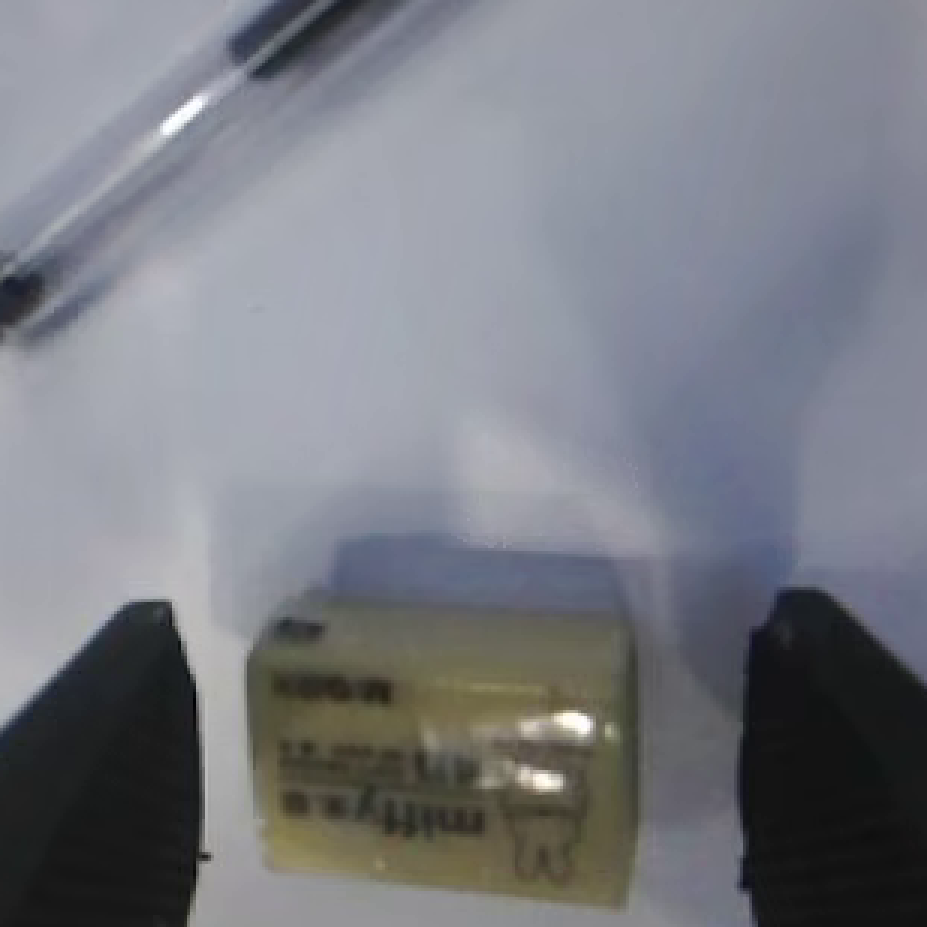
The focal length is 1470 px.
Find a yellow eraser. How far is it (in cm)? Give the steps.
Position in the image: (452, 750)
Opposite edges: (253, 740), (635, 761)
Size in the image = √((635 − 253)² + (761 − 740)²) = 383 px
Real size ≈ 3.2 cm
Distance from the camera = focal length × real size / size in the image = 1470 × 3.2 / 383 = 12.3 cm
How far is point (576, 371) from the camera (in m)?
0.121
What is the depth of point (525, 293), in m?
0.120
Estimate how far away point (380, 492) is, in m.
0.129
